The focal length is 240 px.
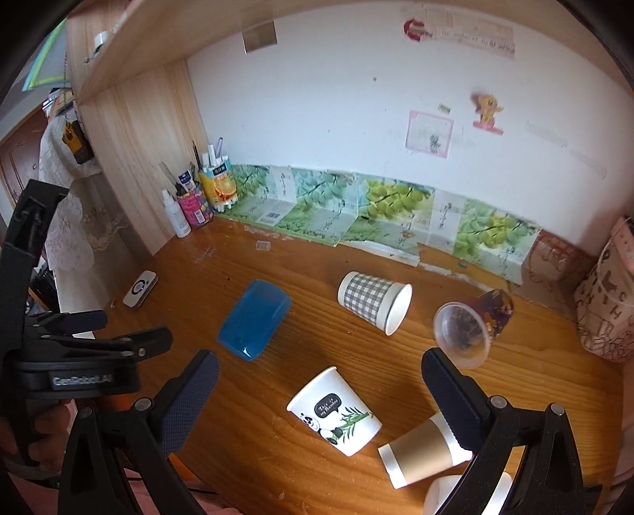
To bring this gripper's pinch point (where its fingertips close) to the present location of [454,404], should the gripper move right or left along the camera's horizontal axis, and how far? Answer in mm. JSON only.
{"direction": "right", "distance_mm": 50}

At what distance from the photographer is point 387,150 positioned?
1.205 feet

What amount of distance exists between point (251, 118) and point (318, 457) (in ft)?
1.999

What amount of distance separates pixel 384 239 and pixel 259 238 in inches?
9.86

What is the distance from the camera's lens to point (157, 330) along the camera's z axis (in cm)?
13.7

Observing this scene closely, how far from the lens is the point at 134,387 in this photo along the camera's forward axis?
94mm

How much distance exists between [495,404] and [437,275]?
0.348 metres

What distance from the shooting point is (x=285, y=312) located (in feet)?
1.093

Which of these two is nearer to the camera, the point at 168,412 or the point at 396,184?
the point at 168,412

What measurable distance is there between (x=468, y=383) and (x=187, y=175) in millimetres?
558

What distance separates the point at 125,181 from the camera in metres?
0.377

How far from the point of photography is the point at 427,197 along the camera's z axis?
0.392 m

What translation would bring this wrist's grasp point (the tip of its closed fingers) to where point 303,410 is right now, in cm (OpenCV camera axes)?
(-1.8, 9.2, 8.7)

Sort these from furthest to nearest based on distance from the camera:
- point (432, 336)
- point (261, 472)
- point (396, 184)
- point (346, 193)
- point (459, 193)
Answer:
point (346, 193), point (396, 184), point (459, 193), point (432, 336), point (261, 472)

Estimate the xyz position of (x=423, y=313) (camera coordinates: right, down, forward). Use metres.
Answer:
(0.151, 0.051, 0.337)

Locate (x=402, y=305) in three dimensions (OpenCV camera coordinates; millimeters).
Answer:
(106, 34, 307)

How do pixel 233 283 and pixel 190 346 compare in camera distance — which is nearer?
pixel 190 346

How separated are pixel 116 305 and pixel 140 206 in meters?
0.236

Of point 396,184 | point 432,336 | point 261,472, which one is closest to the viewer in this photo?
point 261,472

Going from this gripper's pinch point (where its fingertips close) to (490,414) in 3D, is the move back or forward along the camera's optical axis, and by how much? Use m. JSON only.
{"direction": "back", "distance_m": 0.071}

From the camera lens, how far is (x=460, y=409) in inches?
2.77

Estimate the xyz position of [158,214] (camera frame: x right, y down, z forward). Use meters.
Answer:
(-0.396, -0.159, 0.487)

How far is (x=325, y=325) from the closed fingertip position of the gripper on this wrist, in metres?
0.217

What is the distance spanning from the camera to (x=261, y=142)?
472 mm

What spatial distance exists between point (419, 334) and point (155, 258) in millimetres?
590

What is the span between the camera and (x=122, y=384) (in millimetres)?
91

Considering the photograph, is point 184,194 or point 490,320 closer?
point 490,320
